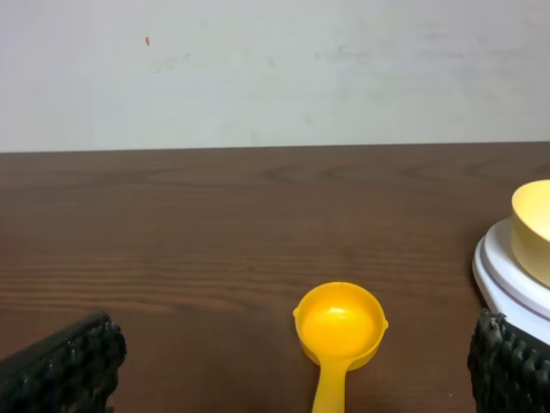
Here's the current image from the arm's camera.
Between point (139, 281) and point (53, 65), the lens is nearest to point (139, 281).
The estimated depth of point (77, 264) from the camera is 38.5 centimeters.
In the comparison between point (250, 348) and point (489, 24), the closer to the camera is point (250, 348).
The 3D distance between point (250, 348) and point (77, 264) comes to 20.9 centimeters.
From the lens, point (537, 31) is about 50.7 centimeters away.
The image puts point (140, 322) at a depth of 31.7 centimeters.
